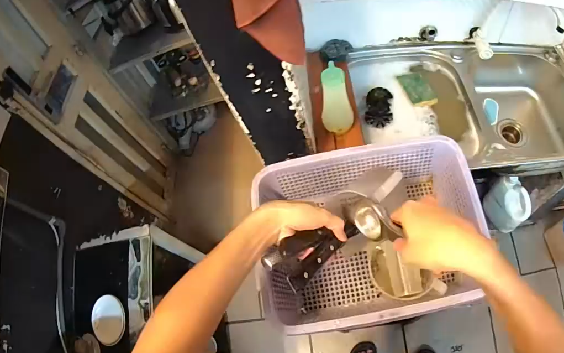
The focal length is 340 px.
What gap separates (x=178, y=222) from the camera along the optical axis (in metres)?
2.156

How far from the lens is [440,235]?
11.79 inches

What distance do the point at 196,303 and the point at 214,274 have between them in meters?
0.042

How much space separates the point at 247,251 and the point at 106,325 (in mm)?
876

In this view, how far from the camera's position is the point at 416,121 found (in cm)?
83.1

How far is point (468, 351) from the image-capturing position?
46.88 inches

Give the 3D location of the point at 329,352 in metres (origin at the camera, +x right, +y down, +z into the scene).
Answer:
(0.196, 0.805, 1.403)

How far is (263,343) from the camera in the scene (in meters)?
1.410

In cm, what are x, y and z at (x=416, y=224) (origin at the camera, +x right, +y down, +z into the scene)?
(13.4, 4.7, 32.1)

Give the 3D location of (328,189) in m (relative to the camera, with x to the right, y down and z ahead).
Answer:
(0.086, 0.025, 0.620)

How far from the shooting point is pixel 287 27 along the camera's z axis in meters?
0.384

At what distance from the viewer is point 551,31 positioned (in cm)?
78.6

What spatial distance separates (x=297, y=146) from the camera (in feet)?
2.311

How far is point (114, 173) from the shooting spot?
5.347 feet
